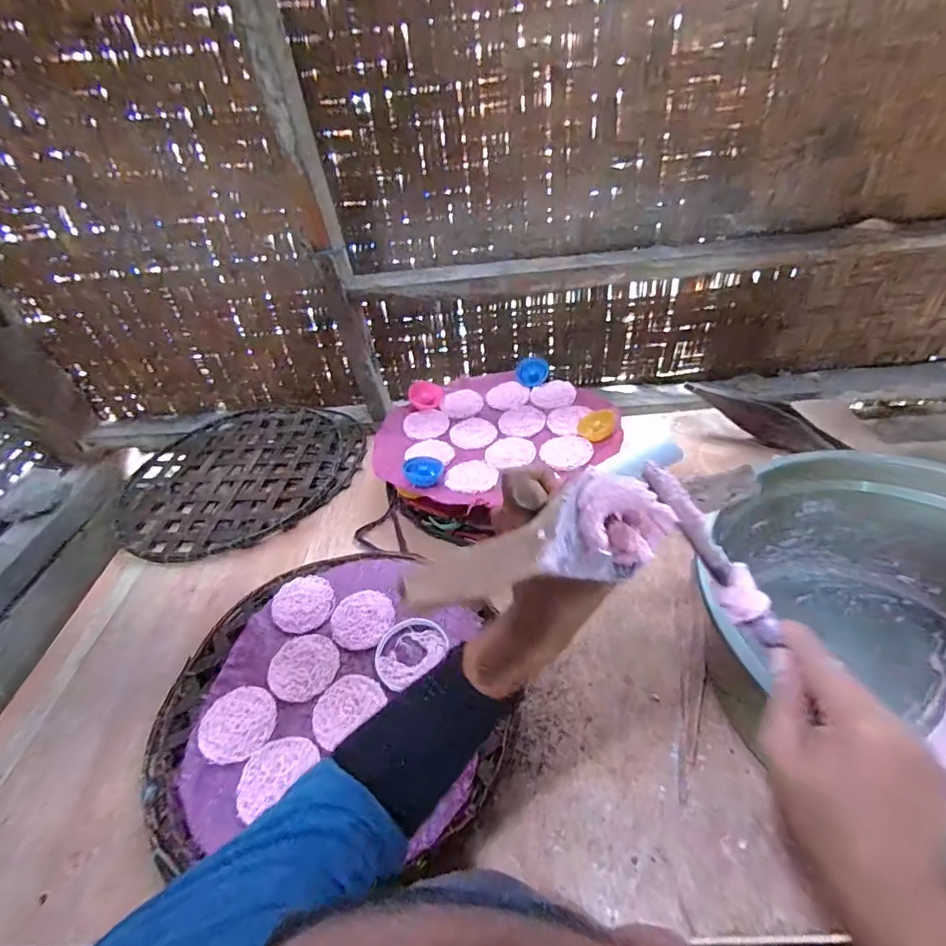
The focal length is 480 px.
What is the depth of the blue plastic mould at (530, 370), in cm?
93.4
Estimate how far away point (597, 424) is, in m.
0.777
